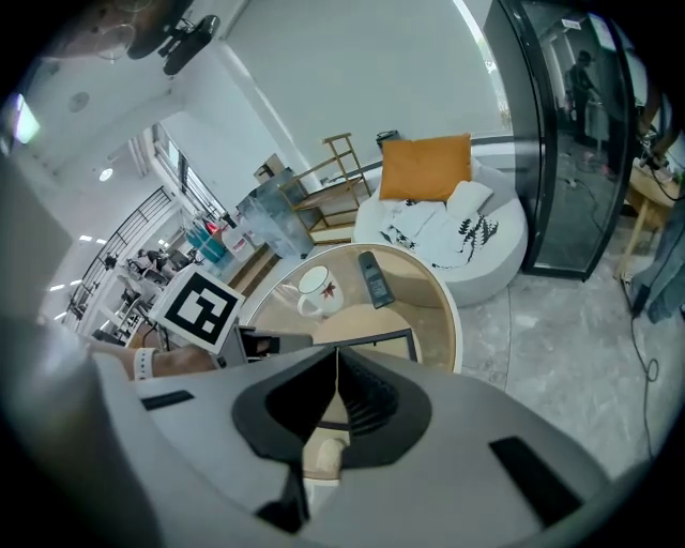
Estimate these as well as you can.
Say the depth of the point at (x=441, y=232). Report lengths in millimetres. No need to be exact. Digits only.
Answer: 711
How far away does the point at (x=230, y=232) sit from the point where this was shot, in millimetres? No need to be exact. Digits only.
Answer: 1817
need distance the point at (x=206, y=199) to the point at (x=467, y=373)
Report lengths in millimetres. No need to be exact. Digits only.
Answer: 5968
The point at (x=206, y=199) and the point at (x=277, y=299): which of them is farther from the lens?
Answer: point at (x=206, y=199)
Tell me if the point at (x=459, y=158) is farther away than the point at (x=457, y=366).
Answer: Yes.
